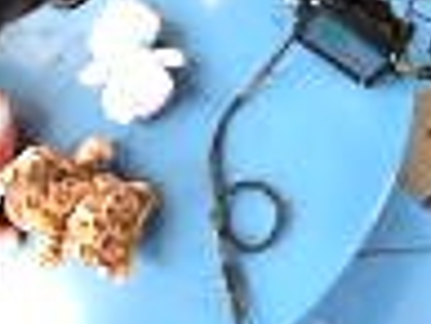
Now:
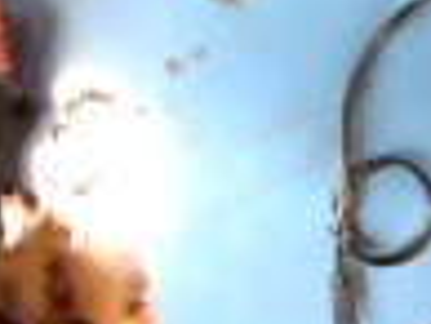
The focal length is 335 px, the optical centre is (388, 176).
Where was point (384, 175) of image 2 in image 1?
[242, 194]
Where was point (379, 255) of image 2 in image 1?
[249, 244]
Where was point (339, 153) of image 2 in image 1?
[215, 186]
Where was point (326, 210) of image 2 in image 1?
[212, 224]
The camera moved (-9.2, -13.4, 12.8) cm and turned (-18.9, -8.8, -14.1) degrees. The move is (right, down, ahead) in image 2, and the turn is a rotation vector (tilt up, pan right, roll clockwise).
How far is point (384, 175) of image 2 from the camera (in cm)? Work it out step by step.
Same point in image 1: (242, 194)
Lens distortion: too large to triangulate
Depth by eye ≈ 25.8 cm
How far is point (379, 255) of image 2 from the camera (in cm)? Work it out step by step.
Same point in image 1: (249, 244)
Lens distortion: too large to triangulate
Depth by eye ≈ 26.5 cm
